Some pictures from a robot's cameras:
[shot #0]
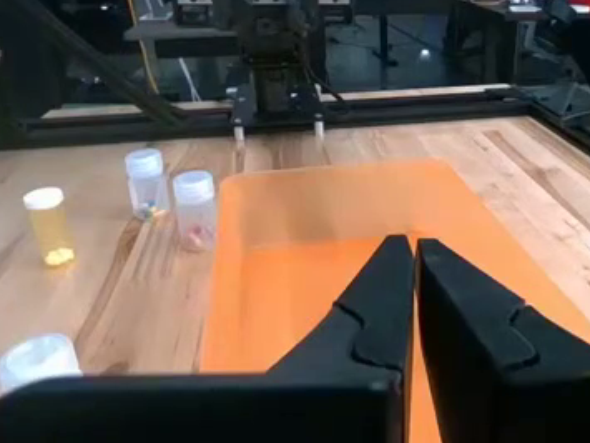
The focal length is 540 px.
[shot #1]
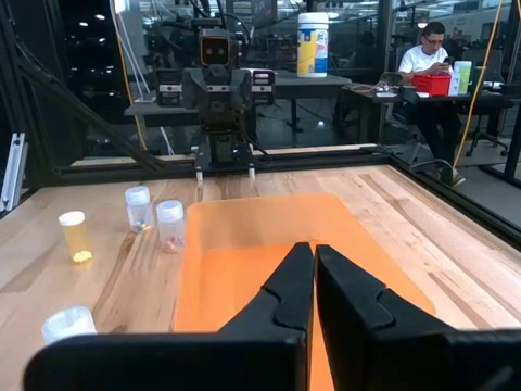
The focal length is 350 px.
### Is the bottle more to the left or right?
Left

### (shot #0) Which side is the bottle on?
Left

